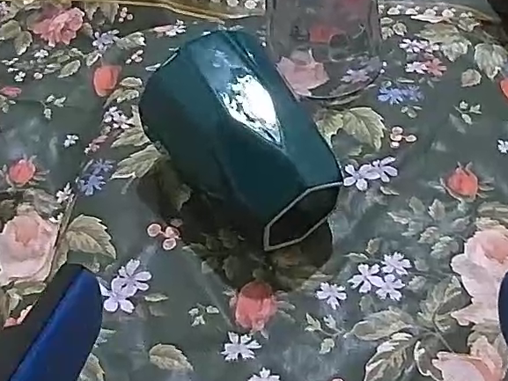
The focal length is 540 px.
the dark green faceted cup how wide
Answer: Around 6.1 centimetres across.
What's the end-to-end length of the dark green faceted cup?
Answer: Roughly 10.0 centimetres.
